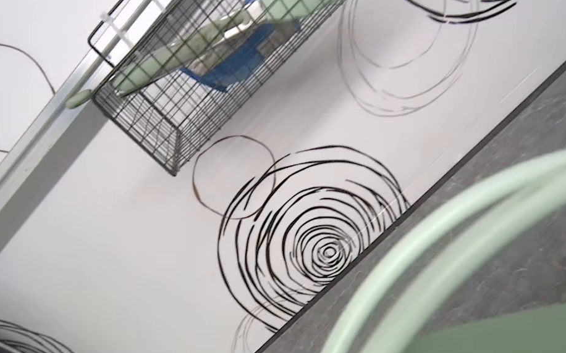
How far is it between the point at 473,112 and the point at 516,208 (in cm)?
61.5

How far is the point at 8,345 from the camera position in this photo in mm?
636

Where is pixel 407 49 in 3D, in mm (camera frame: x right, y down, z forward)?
(172, -156, 589)

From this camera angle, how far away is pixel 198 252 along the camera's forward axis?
63.6 centimetres

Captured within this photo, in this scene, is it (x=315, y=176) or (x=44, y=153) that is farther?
(x=315, y=176)

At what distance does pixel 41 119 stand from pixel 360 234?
0.450m

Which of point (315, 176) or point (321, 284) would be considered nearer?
point (315, 176)

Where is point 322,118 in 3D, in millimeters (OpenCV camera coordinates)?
(58, -71, 602)

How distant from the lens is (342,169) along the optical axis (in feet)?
2.061

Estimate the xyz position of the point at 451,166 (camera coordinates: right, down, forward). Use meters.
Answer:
(0.265, -0.011, 0.641)

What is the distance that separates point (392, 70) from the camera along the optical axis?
59.4 centimetres

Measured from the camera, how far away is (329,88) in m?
0.590

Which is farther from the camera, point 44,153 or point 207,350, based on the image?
point 207,350

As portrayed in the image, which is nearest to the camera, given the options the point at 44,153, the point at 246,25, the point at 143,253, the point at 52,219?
the point at 246,25

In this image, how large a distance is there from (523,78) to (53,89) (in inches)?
24.80

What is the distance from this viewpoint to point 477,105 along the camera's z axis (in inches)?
24.40

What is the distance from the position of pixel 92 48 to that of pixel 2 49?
4.35 inches

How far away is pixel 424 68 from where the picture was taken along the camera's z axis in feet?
1.963

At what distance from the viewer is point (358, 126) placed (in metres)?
0.611

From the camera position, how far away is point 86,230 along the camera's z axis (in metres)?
0.598

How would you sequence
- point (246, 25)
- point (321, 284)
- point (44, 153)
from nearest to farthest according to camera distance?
point (246, 25)
point (44, 153)
point (321, 284)

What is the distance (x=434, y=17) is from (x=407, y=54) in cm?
5.3

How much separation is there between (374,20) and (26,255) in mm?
560
